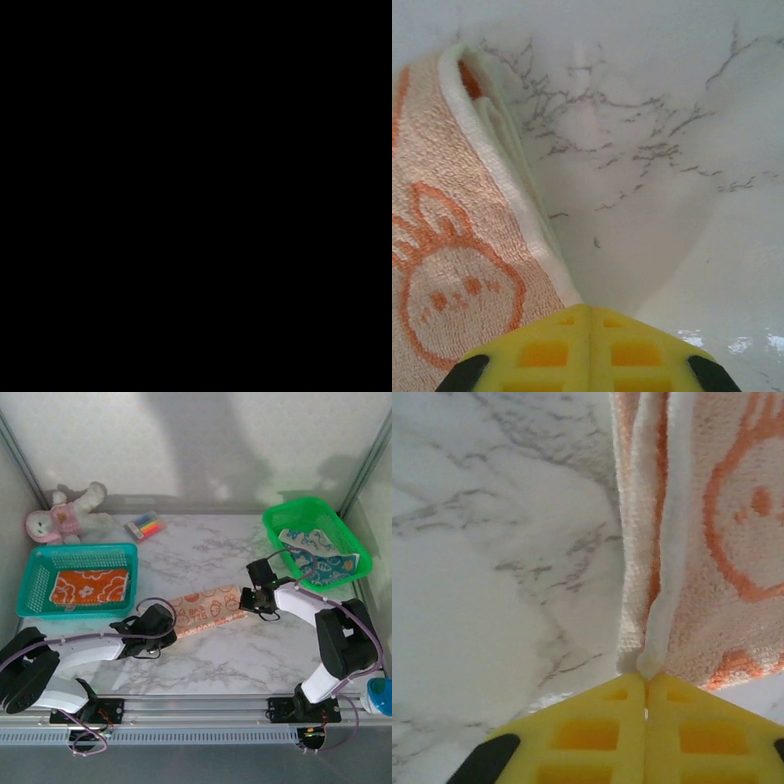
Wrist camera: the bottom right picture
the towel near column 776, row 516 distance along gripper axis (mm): 42
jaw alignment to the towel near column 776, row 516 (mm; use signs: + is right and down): [38, -30]
